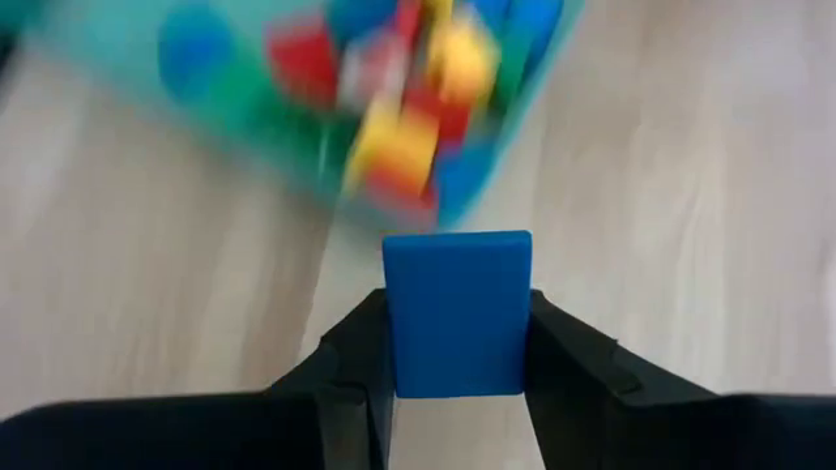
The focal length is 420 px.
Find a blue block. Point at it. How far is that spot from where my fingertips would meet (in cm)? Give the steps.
Where the fingertips would meet: at (458, 309), depth ≈ 10.9 cm
Blue block: at (457, 273), depth ≈ 8.4 cm
Forward = object depth - fingertip depth = 8.4 - 10.9 = -2.5 cm
Right of the fingertips ≈ -0.3 cm
Down from the fingertips ≈ -1.1 cm
Total distance = sqrt(forward^2 + right^2 + down^2) = sqrt((-2.5)^2 + (-0.3)^2 + (-1.1)^2) = 2.7 cm
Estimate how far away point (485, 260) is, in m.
0.083
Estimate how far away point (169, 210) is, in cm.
19.7
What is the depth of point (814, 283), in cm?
19.8
